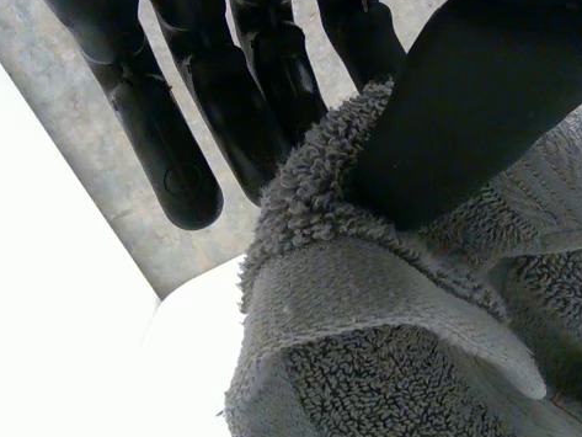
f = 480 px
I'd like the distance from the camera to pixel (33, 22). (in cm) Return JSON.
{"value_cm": 64.9}
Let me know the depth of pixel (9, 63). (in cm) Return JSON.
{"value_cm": 66.3}
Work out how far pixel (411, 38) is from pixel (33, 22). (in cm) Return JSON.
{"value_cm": 50.1}
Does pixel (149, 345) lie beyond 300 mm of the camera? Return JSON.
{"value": true}
